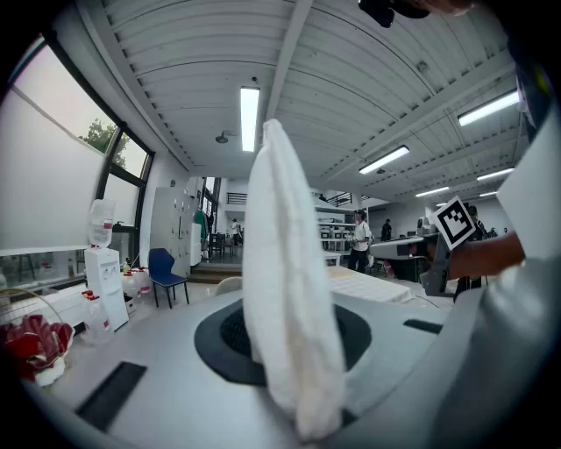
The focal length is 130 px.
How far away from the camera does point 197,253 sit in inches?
114.35

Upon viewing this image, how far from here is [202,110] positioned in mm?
1452

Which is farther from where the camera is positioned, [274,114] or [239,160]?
[239,160]

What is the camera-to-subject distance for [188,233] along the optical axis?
2.515 m

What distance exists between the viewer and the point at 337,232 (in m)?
3.500

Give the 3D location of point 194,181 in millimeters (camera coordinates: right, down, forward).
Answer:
(-2479, -1202, 3410)

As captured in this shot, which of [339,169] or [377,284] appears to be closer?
[377,284]

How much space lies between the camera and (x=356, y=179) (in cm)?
377.6

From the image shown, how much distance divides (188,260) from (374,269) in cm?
493.2

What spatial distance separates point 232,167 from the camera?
10.860 ft

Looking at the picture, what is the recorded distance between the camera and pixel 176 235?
2.023m

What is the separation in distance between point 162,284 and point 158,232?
1.019 metres

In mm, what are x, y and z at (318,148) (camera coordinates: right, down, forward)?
(831, -1541, 2510)

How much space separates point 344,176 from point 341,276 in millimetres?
3608

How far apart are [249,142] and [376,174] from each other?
3.680 metres

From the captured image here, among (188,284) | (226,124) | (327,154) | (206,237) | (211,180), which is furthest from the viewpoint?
(211,180)

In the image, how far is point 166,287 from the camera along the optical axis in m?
1.225
